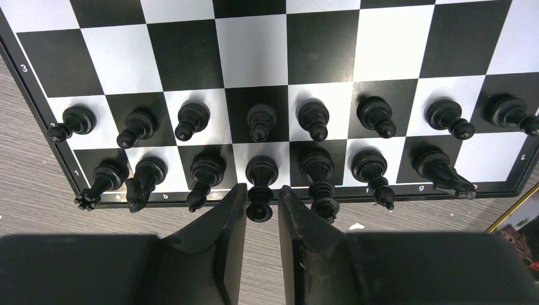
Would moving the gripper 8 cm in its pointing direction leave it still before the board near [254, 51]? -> No
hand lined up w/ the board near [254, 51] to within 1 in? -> No
